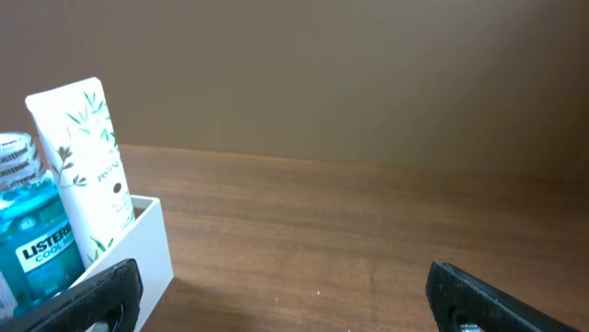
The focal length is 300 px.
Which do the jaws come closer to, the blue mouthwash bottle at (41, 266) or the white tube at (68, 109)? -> the white tube
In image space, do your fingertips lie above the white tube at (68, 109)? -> no
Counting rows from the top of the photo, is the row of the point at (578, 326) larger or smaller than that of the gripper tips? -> larger
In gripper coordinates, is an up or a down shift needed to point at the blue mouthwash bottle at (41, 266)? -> down
